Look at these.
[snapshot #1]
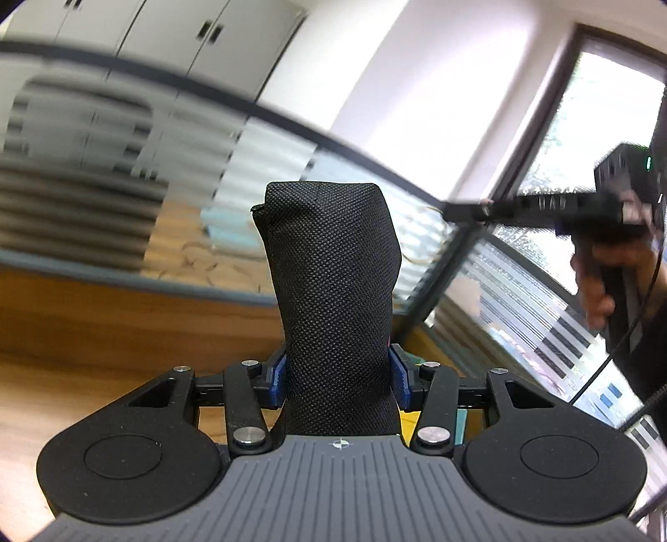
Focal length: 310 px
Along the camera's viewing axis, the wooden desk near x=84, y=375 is 30.7 cm out.
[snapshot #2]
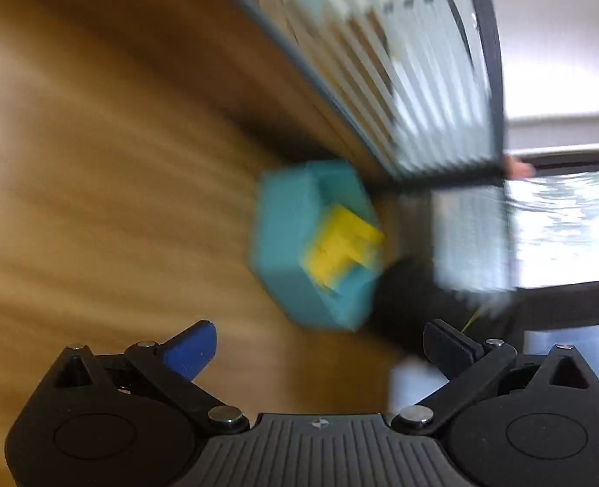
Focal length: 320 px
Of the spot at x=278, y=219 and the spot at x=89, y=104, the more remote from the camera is the spot at x=278, y=219.
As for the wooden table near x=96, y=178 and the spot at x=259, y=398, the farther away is the spot at x=259, y=398.
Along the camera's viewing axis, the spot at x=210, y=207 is 41.0 cm out.
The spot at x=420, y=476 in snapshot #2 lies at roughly 4.3 cm from the camera.
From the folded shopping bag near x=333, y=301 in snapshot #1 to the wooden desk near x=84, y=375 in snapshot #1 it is 42.6 cm.
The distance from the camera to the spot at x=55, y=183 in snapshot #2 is 24.0 cm.
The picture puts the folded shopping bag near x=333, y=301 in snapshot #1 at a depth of 11.3 cm.
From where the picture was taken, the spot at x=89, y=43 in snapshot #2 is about 25.9 cm away.
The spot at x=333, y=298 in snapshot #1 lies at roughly 11.4 cm from the camera.
